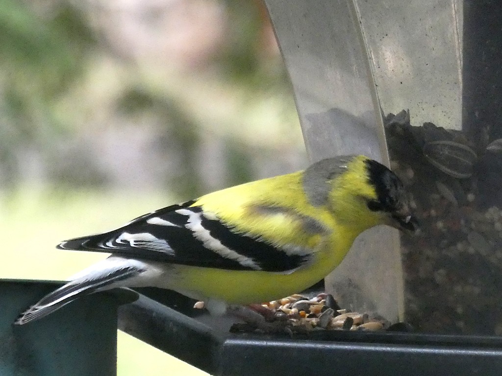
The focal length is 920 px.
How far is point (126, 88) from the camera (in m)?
0.344
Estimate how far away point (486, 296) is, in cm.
25.7
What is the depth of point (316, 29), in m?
0.281
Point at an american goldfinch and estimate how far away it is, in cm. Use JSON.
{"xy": [244, 236], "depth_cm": 26.2}
